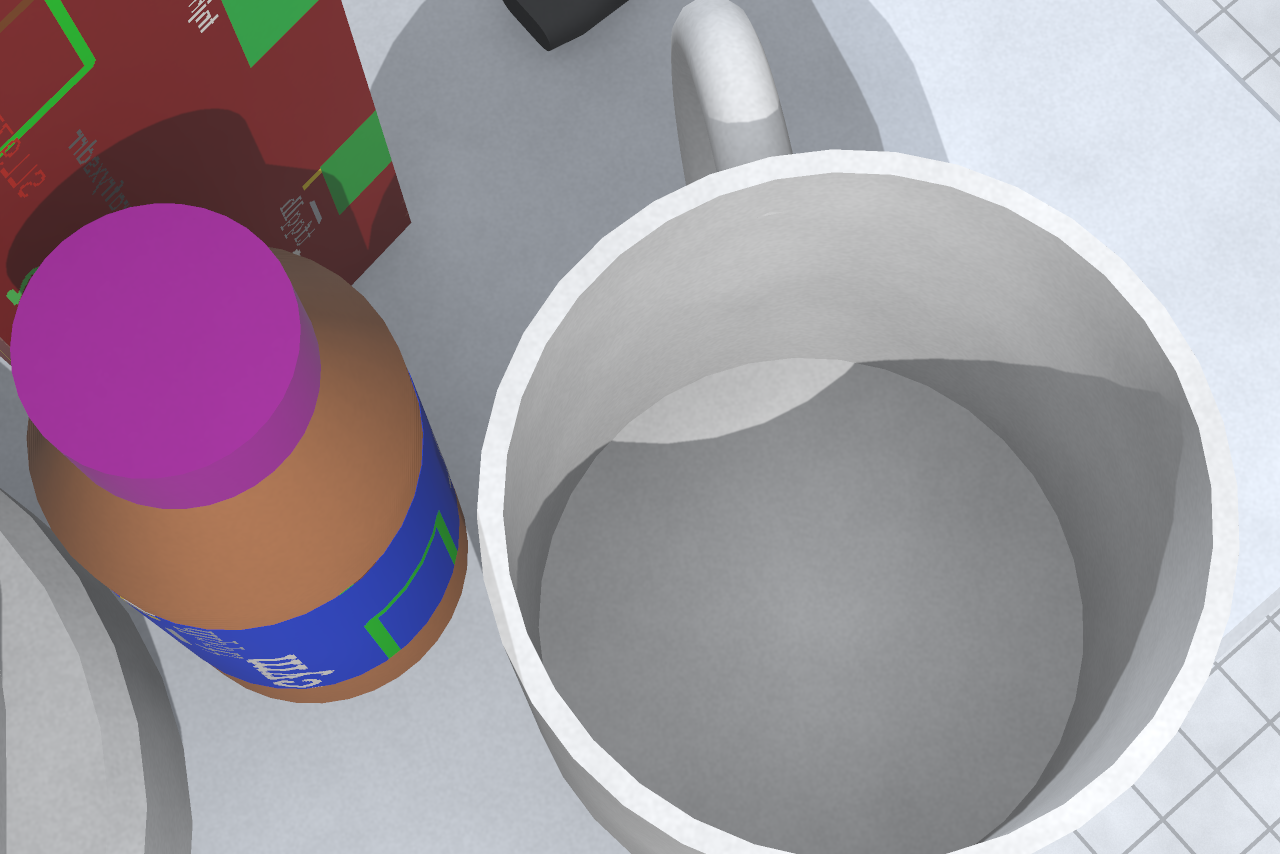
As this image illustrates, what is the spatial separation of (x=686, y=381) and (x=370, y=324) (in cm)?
8.0

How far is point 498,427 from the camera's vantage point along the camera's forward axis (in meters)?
0.232

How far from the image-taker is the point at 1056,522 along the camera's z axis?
0.302 m

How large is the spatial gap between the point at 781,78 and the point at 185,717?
5.46 inches

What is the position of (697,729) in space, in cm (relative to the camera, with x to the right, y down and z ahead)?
(0.8, 4.4, 29.3)

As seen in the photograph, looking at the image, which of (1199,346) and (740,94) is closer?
(740,94)

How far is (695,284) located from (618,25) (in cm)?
8.1

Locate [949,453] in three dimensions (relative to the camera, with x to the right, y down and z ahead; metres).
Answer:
(0.047, 0.004, 0.305)

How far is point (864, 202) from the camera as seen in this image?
0.249 metres

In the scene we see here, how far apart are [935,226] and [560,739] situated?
0.081m

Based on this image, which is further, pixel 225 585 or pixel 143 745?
pixel 143 745

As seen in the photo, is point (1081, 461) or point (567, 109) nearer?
point (1081, 461)

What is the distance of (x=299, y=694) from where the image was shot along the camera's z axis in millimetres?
291

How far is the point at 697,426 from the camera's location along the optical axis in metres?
0.306

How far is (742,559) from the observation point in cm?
30.0

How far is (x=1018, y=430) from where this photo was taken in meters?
0.297

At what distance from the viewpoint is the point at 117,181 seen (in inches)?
9.13
